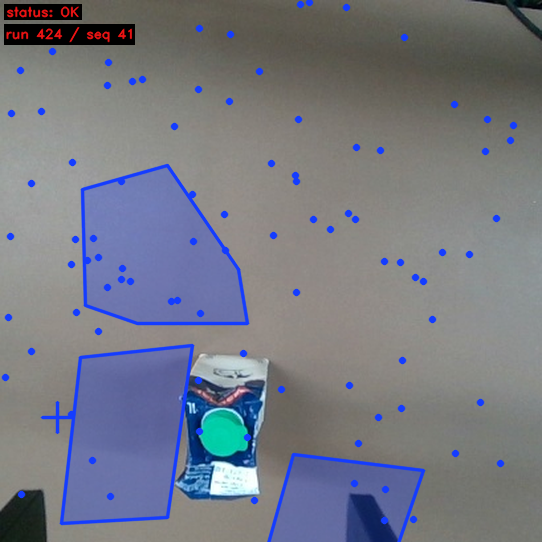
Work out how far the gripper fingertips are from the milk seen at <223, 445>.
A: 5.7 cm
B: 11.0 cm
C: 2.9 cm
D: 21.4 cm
D
